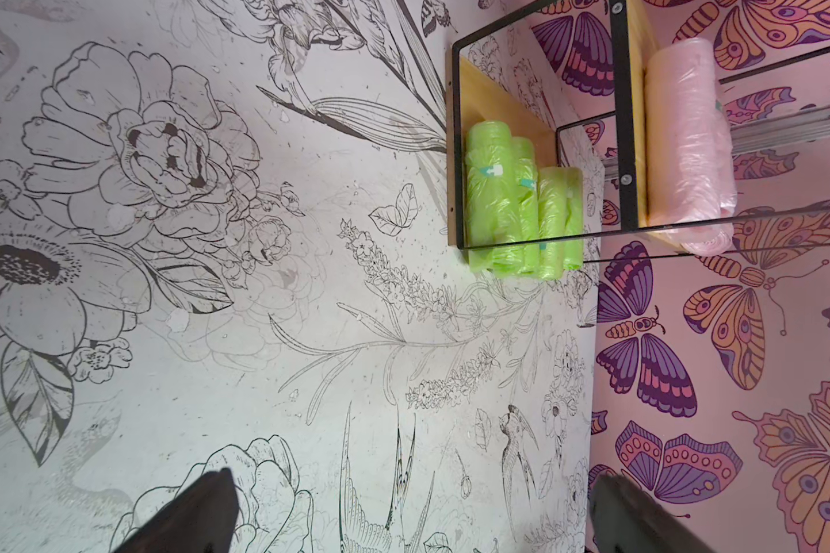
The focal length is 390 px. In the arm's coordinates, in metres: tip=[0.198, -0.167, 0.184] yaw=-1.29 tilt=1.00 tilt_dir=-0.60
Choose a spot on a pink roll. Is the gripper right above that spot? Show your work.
Pink roll: pixel (690, 172)
Spot straight below the gripper: (166, 400)
Offset right in the picture ≈ 0.280 m
Offset up in the picture ≈ 0.144 m
Picture right, in the arm's axes = (cos(yaw), sin(yaw)) = (cos(-1.29), sin(-1.29)) = (0.277, -0.961)
Picture up, in the arm's axes = (-sin(yaw), cos(yaw)) = (0.961, 0.277)
Move = offset right · picture right + offset up · picture up = 0.280 · (0.277, -0.961) + 0.144 · (0.961, 0.277) = (0.216, -0.229) m
Goal = tip + move = (0.198, -0.167) + (0.216, -0.229) = (0.414, -0.396) m
Length of the move = √(0.216² + (-0.229)²) = 0.315 m
Lined up (within 0.02 m)? 0.315 ≥ 0.02, so no
